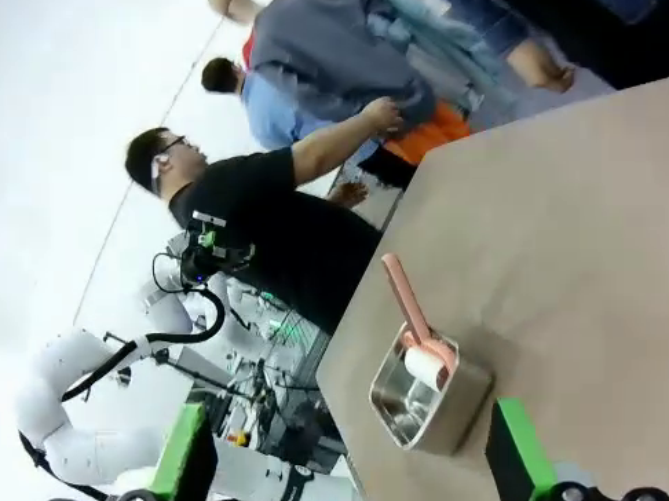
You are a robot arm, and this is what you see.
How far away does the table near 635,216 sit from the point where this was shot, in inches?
roughly 15.7 inches
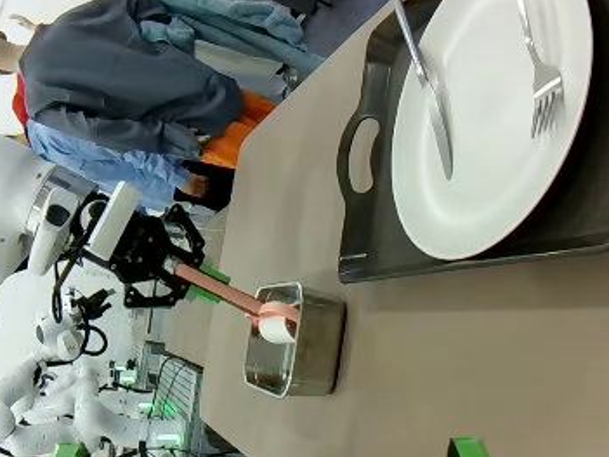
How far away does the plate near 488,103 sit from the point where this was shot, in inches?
roughly 18.7 inches
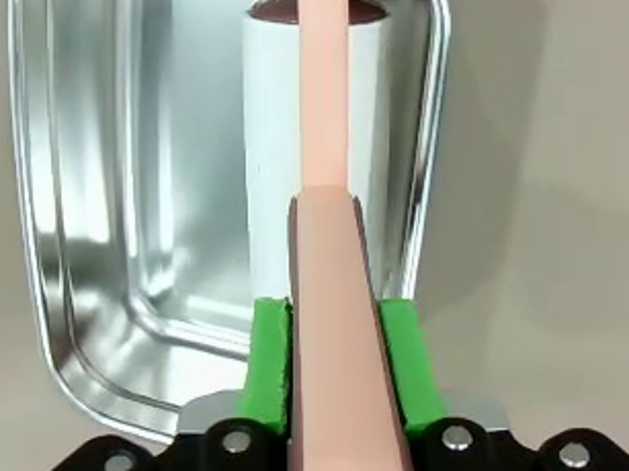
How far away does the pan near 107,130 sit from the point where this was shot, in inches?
roughly 10.2 inches
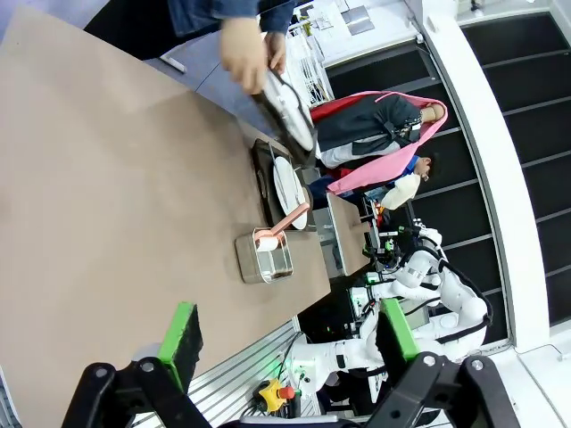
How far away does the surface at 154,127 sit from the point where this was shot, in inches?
roughly 21.7 inches
